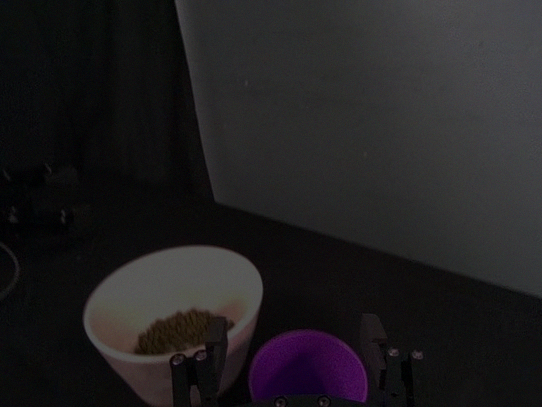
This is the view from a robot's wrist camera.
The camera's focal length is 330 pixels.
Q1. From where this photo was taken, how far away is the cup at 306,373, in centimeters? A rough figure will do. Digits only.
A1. 21

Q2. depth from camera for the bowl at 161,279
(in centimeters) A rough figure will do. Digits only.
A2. 31

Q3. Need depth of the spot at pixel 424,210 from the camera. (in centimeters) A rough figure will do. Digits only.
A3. 69

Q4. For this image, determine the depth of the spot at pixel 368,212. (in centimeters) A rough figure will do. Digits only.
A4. 77

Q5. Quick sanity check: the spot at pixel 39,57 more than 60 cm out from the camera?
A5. Yes.

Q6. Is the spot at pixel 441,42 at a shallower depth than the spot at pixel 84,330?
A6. No.

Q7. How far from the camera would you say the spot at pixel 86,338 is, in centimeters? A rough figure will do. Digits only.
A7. 33

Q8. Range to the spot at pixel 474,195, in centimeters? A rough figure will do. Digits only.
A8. 63

